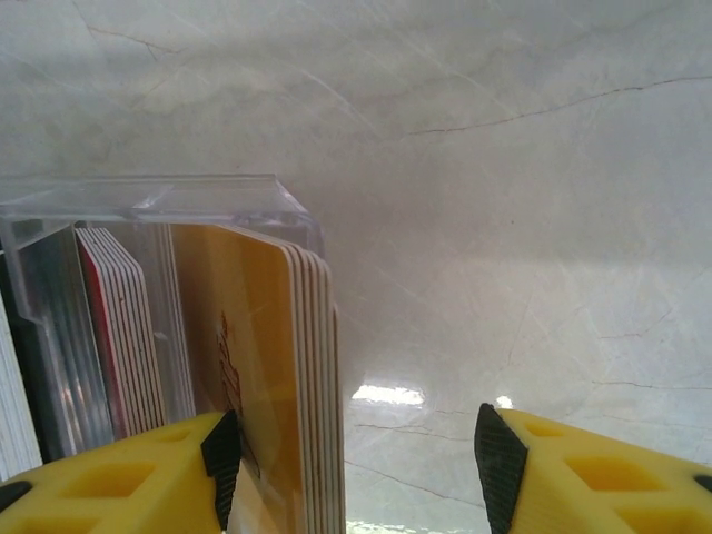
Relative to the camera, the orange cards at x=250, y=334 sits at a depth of 7.9 cm.
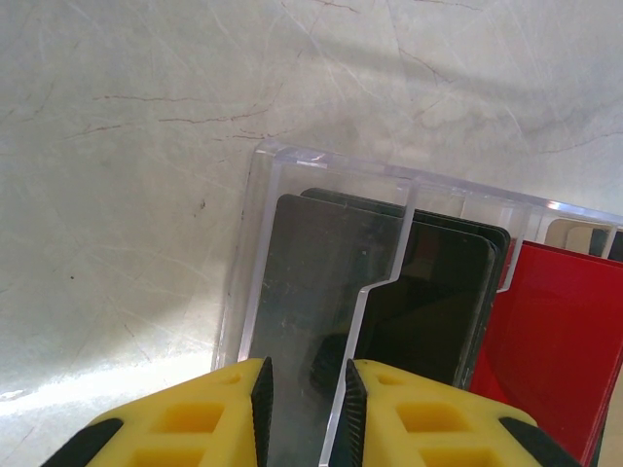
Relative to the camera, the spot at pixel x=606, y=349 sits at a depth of 9.7 cm.
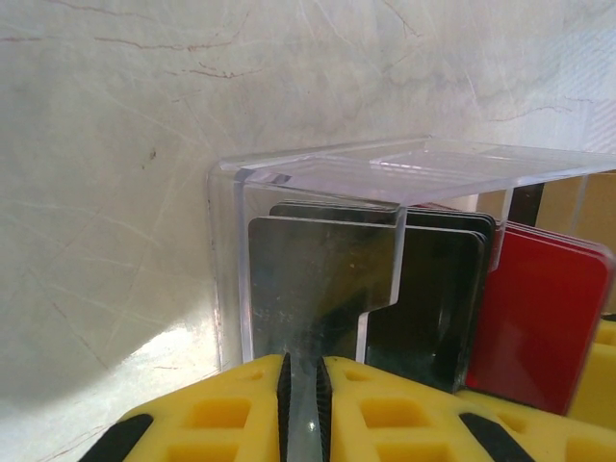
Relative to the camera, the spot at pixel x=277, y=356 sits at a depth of 8.6 cm.
